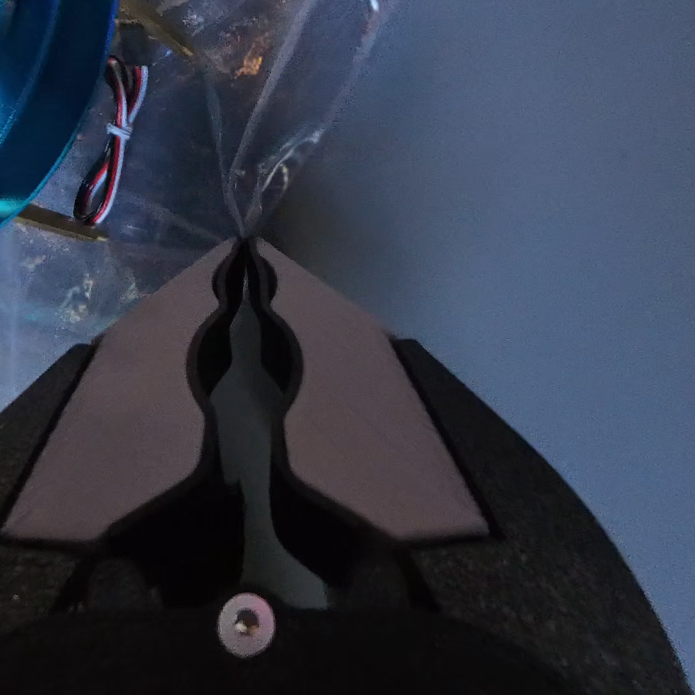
Nearer to camera: the grey table located at (637, 142), or the spot at pixel (90, 300)?
The grey table located at (637, 142).
Nearer to camera: the spot at pixel (79, 596), or the spot at pixel (364, 169)?
The spot at pixel (79, 596).
Nearer to camera: the spot at pixel (436, 421), or the spot at pixel (661, 235)?
The spot at pixel (436, 421).
Depth to the spot at pixel (260, 36), please.
0.150 m.
What distance is the spot at pixel (460, 284) from the camera at?
0.133 m.
What's the straight distance from the grey table located at (637, 142) over to the spot at pixel (661, 235)?
0.021 m.
